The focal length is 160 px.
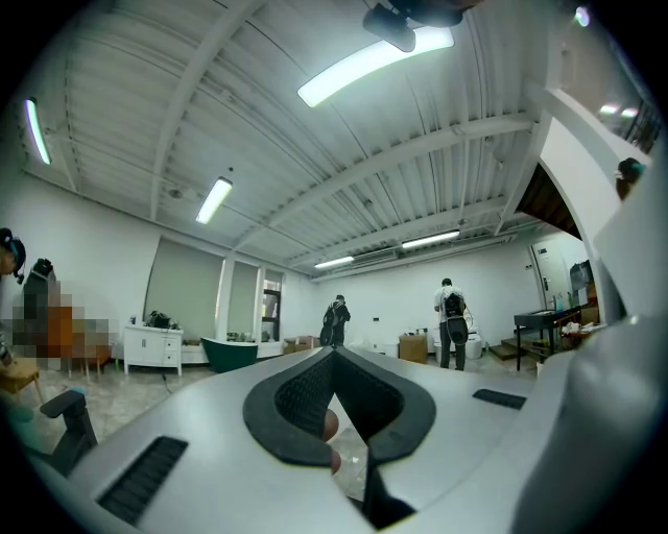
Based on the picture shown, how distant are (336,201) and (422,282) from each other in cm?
316.8

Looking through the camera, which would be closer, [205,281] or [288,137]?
[288,137]

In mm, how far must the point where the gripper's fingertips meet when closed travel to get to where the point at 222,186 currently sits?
2178

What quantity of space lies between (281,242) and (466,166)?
3755 millimetres

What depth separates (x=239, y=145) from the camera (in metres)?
1.37

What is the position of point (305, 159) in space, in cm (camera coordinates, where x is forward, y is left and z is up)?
(167.4, 33.1, 132.4)

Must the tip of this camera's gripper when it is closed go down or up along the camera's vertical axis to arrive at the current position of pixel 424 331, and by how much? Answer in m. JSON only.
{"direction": "down", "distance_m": 1.533}

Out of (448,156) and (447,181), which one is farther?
(447,181)

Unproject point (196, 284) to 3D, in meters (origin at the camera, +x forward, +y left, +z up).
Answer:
(2.867, 3.025, -0.362)

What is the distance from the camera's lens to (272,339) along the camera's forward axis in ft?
14.34

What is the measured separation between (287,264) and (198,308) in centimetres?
267.8

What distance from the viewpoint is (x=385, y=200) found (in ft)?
7.92

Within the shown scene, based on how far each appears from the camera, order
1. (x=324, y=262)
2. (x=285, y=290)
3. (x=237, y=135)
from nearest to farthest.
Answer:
(x=237, y=135) → (x=324, y=262) → (x=285, y=290)

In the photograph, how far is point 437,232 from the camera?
3.22 meters

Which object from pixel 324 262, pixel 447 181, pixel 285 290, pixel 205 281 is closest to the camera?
pixel 447 181

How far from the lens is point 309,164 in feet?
5.73

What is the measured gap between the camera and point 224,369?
7.637ft

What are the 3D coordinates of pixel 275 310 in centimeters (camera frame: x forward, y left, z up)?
(463.8, 178.5, -131.5)

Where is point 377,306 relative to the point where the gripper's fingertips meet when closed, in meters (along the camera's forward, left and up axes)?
(4.408, -1.318, -1.084)

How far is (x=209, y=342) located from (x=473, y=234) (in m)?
6.33

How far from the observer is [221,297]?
321.7cm

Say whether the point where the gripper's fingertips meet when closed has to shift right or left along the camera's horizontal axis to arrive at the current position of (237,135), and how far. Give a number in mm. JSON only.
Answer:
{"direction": "left", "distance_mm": 1032}

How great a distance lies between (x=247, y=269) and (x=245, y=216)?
2.05 meters

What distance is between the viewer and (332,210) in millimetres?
2671

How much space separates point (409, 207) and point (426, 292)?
246.0 centimetres

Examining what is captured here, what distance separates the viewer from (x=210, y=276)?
10.369ft

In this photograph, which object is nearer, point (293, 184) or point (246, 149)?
point (246, 149)
